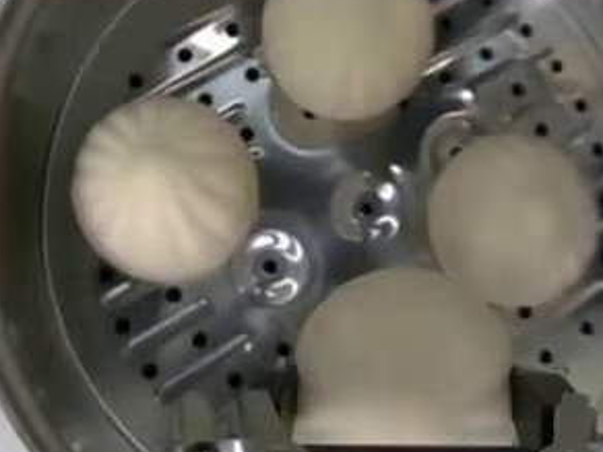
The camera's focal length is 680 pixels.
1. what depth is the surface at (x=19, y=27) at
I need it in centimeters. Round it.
25 cm
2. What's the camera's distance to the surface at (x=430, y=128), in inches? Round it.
12 in
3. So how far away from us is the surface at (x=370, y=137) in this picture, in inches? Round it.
12 in
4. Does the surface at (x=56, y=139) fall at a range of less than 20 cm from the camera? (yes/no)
no
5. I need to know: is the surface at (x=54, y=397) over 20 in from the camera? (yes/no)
no
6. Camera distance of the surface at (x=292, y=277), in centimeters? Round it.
30 cm
